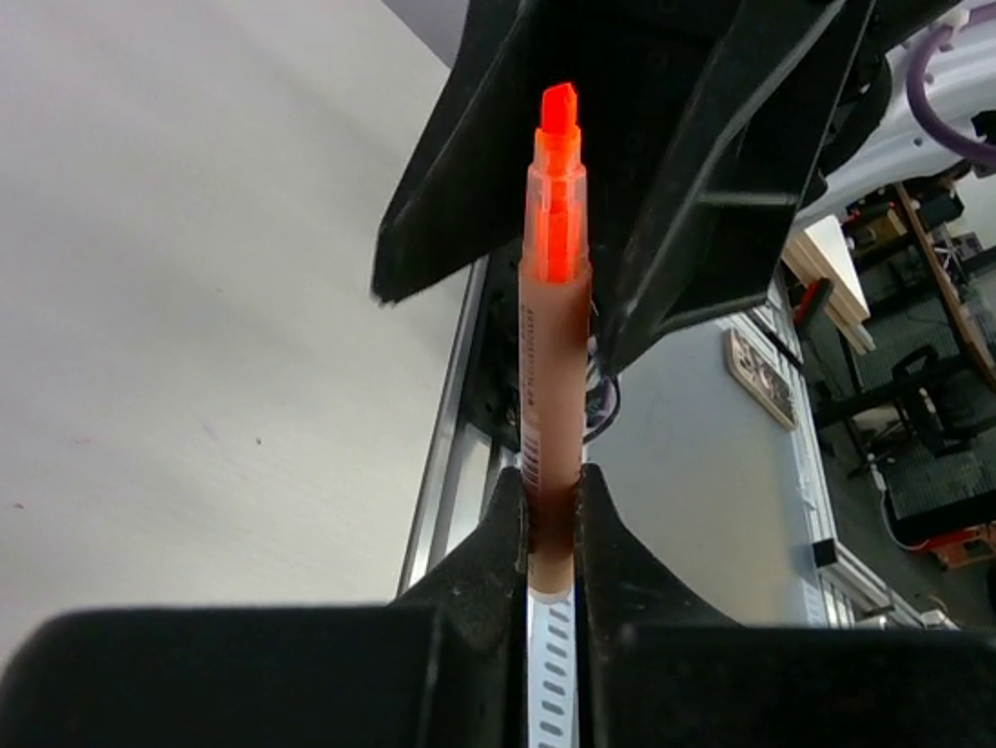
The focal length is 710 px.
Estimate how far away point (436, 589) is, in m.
0.086
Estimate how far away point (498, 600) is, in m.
0.082
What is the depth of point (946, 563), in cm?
446.9
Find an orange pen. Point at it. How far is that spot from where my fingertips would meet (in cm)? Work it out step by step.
Where the fingertips would meet: at (551, 483), depth ~ 14.9 cm
Orange pen: at (556, 253), depth ~ 10.1 cm
Ahead = object depth - fingertip depth = 10.1 - 14.9 = -4.8 cm
Right of the fingertips ~ 0.1 cm
Down from the fingertips ~ -3.8 cm
Distance = sqrt(ahead**2 + right**2 + down**2) = sqrt((-4.8)**2 + 0.1**2 + (-3.8)**2) = 6.1 cm
